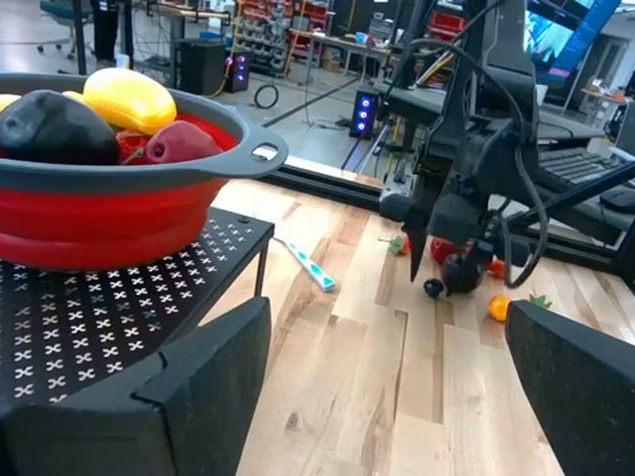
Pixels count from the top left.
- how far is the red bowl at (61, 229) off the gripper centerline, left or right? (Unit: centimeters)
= left: 15.0
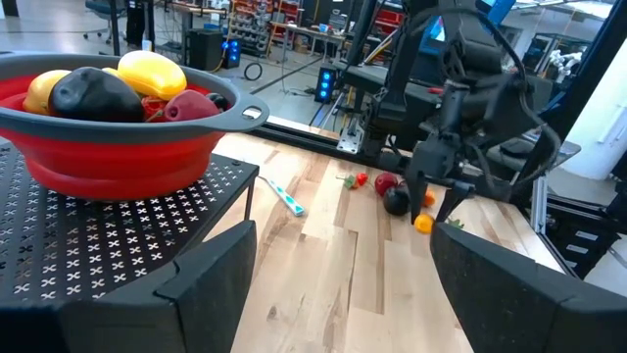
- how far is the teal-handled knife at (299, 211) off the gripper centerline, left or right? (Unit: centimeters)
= left: 3.6
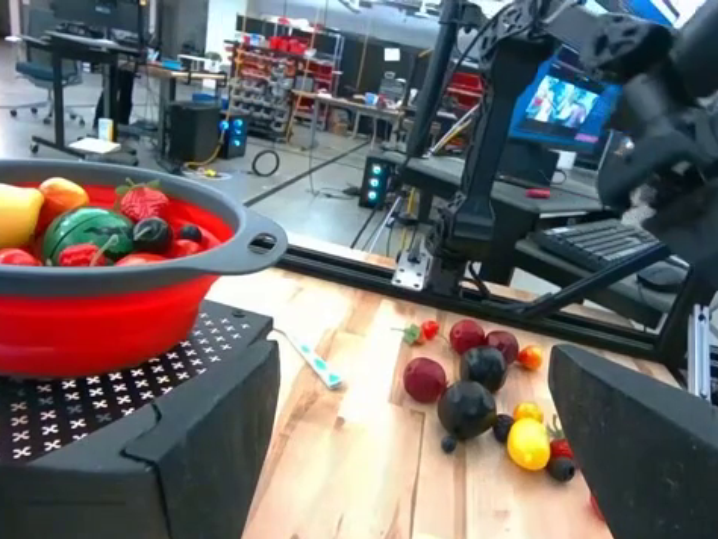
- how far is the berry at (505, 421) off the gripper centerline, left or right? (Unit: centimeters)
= right: 12.6
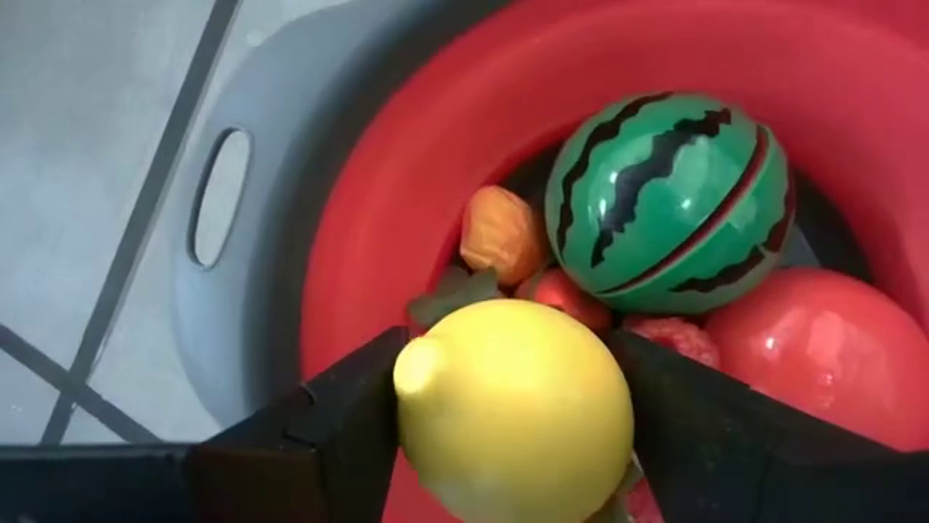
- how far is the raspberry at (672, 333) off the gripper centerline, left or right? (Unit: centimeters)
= right: 3.8
